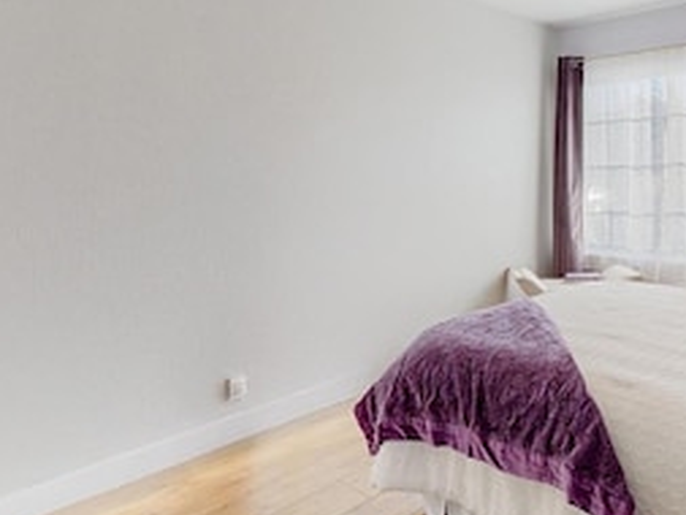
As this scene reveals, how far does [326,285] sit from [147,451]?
3.45ft

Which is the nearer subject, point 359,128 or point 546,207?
point 359,128

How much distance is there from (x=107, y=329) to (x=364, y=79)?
1719 millimetres

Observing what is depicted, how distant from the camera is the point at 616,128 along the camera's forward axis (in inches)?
158

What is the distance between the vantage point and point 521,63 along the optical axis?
413 cm

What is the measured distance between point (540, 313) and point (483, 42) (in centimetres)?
237

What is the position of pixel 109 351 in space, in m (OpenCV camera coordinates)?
(-0.85, 0.33, 2.75)

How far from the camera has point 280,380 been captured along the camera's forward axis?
10.6 ft

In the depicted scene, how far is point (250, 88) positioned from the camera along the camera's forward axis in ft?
9.68

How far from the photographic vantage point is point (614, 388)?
156 centimetres

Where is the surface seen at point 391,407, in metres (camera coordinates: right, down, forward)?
(0.20, 0.49, 2.13)

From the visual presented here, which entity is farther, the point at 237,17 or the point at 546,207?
the point at 546,207

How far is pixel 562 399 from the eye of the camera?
1629mm

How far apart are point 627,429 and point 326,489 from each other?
55.5 inches

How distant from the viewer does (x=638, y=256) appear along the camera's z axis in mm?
4025

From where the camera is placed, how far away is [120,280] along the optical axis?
108 inches

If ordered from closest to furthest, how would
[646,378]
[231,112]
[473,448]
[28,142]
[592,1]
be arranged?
1. [646,378]
2. [473,448]
3. [28,142]
4. [231,112]
5. [592,1]

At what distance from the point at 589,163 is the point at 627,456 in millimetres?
3263

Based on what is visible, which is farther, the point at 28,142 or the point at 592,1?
the point at 592,1

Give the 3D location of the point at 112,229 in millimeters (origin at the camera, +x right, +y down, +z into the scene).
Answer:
(-849, -144, 2692)

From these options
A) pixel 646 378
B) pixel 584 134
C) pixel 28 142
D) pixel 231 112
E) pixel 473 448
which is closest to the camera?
pixel 646 378

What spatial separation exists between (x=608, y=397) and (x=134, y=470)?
79.3 inches

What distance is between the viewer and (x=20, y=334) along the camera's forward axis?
2559mm
